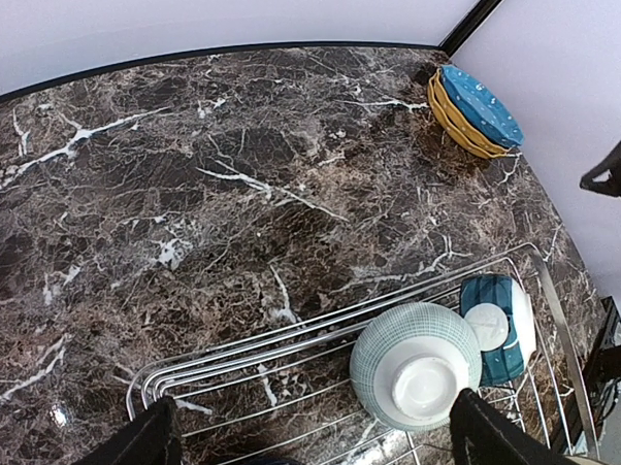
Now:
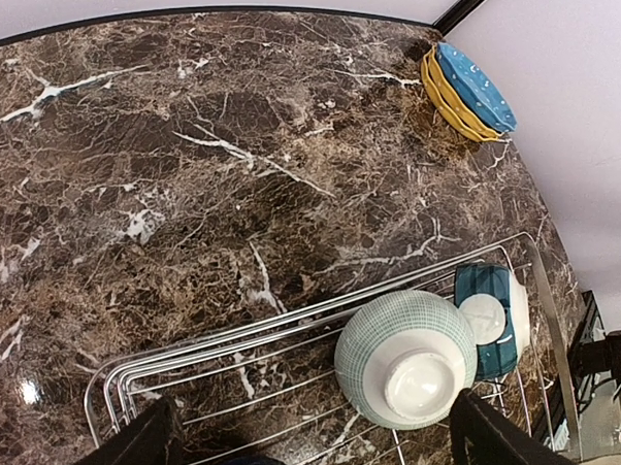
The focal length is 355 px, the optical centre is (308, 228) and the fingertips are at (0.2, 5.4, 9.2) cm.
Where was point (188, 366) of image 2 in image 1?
[215, 377]
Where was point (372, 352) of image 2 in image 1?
[381, 358]
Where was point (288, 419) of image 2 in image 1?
[309, 425]
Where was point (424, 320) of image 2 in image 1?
[428, 328]
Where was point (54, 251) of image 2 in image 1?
[93, 276]
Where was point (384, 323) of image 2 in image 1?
[391, 332]
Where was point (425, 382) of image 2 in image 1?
[430, 385]
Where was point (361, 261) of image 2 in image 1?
[375, 279]
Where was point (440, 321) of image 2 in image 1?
[443, 328]
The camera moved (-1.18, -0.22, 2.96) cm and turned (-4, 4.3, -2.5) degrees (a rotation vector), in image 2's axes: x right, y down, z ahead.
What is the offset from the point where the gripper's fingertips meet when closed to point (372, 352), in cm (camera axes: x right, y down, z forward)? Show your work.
Match in image 1: (381, 358)
Lens distortion: small
Without the rotation = (381, 358) rotated by (4, -4.3, 2.5) degrees = (347, 332)
Shift in x = 347 - 372 = -25 px
Pixels from centre = 347 - 308 = 39 px
Depth = (focal length × move right - pixels from centre × move ahead) / shift = (355 × (-1.18) - 39 × 2.96) / (-25) = (-418.9 - 115.44) / (-25) = -534.34 / (-25) = 21.4 cm
Right of the camera ≈ 4.1 cm
Down from the camera ≈ 7.9 cm
From the fingertips = (right, down, depth) - fingertips = (4.1, 7.9, 21.4) - (0.2, 5.4, 9.2) = (3.9, 2.5, 12.2) cm
Between the fingers? no
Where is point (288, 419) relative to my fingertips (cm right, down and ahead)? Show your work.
Match in image 1: (309, 425)
Lens distortion: too large to triangulate
Estimated depth ≈ 26.0 cm
Right of the camera ≈ -1.7 cm
Down from the camera ≈ 15.5 cm
From the fingertips = (right, down, depth) - fingertips = (-1.7, 15.5, 26.0) - (0.2, 5.4, 9.2) = (-1.9, 10.1, 16.8) cm
Between the fingers? no
